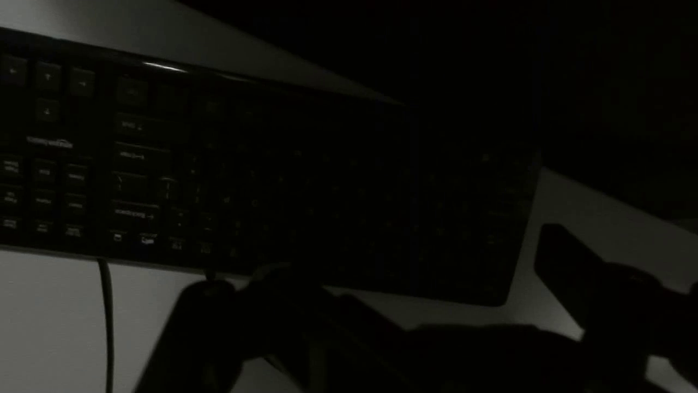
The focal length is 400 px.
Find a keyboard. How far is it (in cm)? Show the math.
Location: (187, 167)
Edge pixels: (235, 274), (272, 81)
Apparent span = √((272 − 235)² + (274 − 81)²) = 197 px
True span ≈ 13.8 cm
Distance from the camera = focal length × true span / apparent span = 400 × 13.8 / 197 = 28.0 cm
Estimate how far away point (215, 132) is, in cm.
26.5
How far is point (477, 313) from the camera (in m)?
0.333
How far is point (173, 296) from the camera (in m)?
0.306
